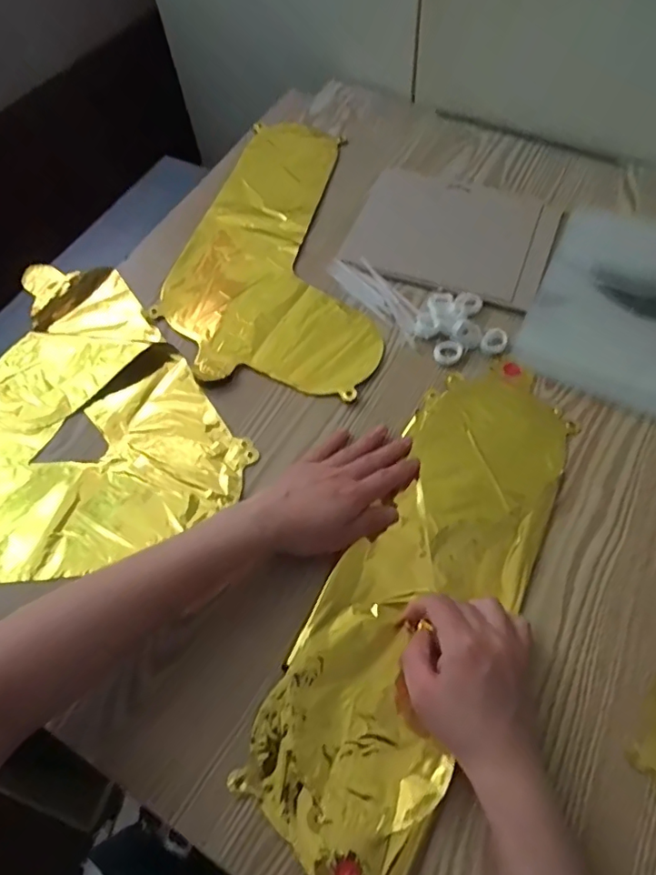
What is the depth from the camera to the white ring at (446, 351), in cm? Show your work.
Edges: (432, 353), (464, 353)
Real span across the line of sight: about 3.0 cm
Span in the image = 464 - 432 = 32 px
Focal length: about 530 px
Distance = focal length * real span / span in the image = 530 * 3.0 / 32 = 49.7 cm
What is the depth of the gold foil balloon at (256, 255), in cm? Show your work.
Edges: (298, 123), (298, 391)
Real span across the line of sight: about 30.0 cm
Span in the image = 391 - 123 = 268 px
Distance = focal length * real span / span in the image = 530 * 30.0 / 268 = 59.3 cm
